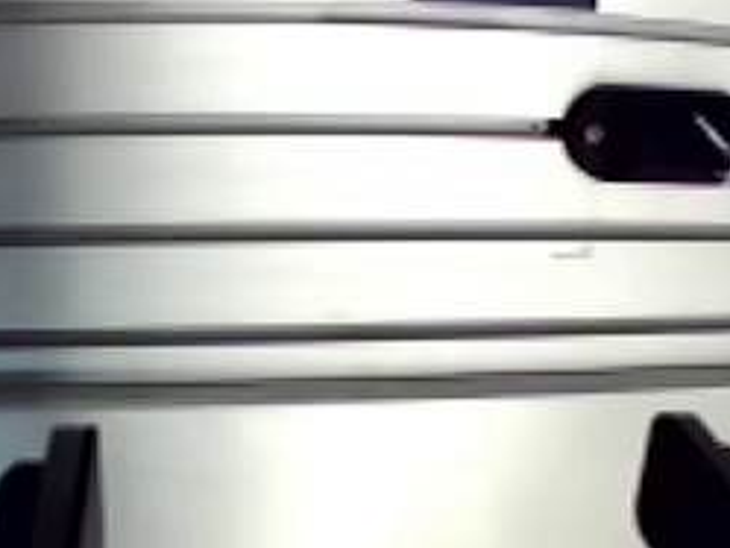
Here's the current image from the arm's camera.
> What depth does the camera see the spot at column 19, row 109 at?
It's 46.5cm away.
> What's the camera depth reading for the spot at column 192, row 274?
Somewhere near 50.8cm.
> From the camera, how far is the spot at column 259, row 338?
The spot at column 259, row 338 sits about 52.9cm away.
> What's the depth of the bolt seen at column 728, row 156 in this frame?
The camera is 50.5cm from the bolt seen at column 728, row 156.
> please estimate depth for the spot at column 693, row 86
It's about 53.0cm away.
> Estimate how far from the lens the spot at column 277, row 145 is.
Approximately 49.6cm.
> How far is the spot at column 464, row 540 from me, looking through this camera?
Its depth is about 58.1cm.
